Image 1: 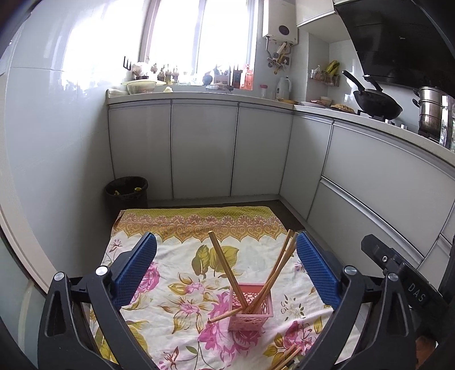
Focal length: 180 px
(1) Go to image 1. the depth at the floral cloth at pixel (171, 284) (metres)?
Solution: Estimated at 0.37 m.
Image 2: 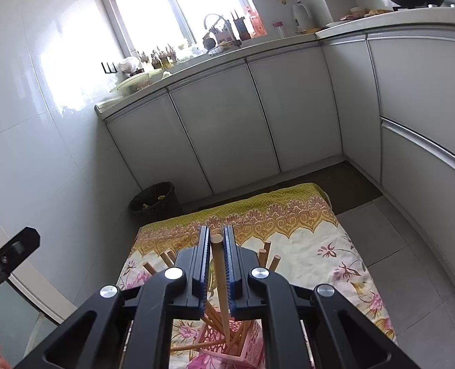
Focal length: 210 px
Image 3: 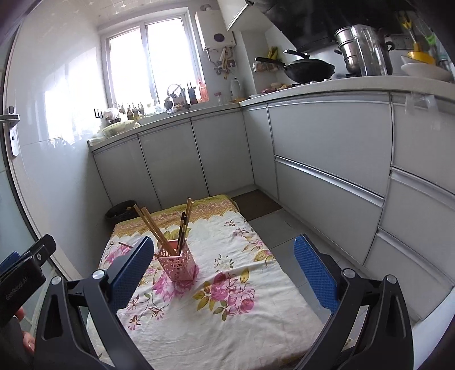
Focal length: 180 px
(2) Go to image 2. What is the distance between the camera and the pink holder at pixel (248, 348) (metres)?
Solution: Its depth is about 0.23 m.
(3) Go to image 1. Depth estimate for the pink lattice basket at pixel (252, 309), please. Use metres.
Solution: 0.28 m from the camera.
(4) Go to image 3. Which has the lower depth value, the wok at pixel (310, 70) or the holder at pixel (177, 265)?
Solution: The holder, it seems.
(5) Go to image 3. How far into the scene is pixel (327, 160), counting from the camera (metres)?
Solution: Roughly 0.63 m from the viewpoint.
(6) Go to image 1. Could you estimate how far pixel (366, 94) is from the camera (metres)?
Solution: I'd estimate 0.62 m.
